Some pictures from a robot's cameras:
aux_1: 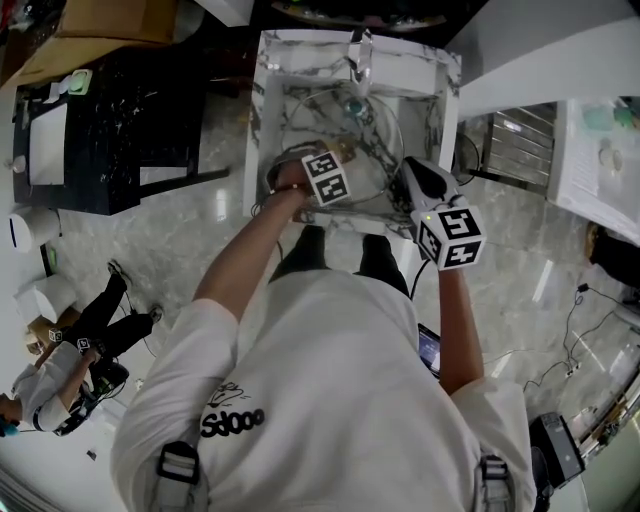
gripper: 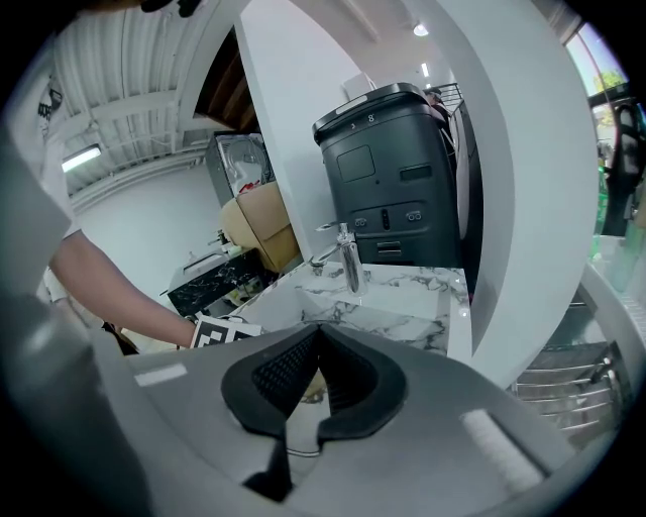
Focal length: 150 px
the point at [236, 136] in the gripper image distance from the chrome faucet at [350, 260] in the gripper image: 1792 mm.
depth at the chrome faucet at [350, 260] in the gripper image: 317 mm.
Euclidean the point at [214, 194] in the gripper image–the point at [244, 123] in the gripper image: 1609 mm.
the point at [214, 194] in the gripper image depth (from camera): 2597 mm.
